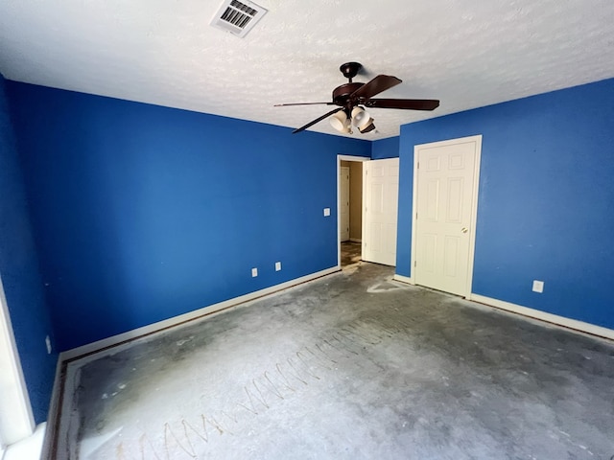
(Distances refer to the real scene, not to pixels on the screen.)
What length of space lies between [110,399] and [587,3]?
3.81 metres

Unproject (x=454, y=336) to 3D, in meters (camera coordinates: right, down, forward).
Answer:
(1.47, 1.06, 2.57)

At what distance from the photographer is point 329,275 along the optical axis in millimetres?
4480

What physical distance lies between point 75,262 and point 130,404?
1.35 meters

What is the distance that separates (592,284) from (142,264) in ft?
14.8

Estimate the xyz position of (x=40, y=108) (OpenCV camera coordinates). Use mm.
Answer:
(-2170, -989, 2105)

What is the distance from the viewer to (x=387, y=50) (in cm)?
173

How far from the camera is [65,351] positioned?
2.32 meters

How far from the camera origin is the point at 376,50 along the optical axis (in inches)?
67.9

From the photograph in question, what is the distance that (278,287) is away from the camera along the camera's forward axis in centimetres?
386

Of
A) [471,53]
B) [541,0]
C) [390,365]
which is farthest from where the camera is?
[390,365]

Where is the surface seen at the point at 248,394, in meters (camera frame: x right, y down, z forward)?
(-0.43, 1.21, 1.90)

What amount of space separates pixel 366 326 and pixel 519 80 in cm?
274

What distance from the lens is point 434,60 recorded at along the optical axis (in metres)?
1.89

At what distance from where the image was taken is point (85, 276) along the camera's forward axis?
93.4 inches

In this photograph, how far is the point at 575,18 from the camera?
145 cm

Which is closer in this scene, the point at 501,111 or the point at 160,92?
the point at 160,92

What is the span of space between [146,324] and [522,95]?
4.62m

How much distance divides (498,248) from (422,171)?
137 cm

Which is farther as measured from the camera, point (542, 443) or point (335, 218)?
point (335, 218)

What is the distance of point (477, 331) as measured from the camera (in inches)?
105

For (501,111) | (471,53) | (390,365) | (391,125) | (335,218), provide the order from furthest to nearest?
1. (335,218)
2. (391,125)
3. (501,111)
4. (390,365)
5. (471,53)
